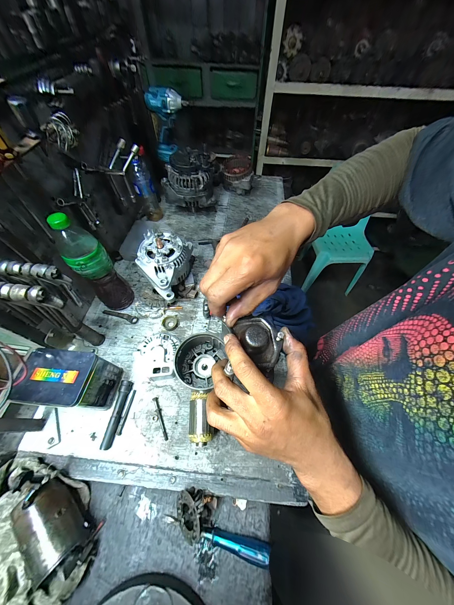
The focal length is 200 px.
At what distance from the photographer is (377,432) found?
0.25 meters

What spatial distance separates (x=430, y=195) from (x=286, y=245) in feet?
0.64

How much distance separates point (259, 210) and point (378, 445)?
32.00 inches

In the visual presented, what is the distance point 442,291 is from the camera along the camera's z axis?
0.755ft

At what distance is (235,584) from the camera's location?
1.099ft

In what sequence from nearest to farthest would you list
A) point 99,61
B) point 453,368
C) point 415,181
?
point 453,368, point 415,181, point 99,61

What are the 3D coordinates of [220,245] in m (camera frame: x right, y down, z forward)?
(-0.007, -0.060, 0.215)

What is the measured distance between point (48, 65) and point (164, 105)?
1.297ft

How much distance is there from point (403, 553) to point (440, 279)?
269 millimetres

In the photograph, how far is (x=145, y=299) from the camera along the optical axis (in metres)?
0.54

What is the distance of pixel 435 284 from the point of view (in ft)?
0.76

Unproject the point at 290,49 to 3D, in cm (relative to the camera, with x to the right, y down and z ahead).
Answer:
(30.7, -123.4, 98.0)

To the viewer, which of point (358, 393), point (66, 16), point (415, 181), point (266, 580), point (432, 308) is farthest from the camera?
point (66, 16)

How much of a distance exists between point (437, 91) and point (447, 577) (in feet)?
5.83

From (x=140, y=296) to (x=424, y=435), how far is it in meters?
0.57

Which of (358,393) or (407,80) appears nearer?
(358,393)

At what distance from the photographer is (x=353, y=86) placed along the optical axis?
1.00 metres

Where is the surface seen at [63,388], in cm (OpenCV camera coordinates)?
(-28.5, 15.0, 35.0)

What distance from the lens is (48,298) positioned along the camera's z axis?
0.31m

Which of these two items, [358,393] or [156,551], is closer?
[358,393]

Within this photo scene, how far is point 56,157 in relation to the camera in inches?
16.50

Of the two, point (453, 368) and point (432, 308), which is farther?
point (432, 308)

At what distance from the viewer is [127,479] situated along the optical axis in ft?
1.27
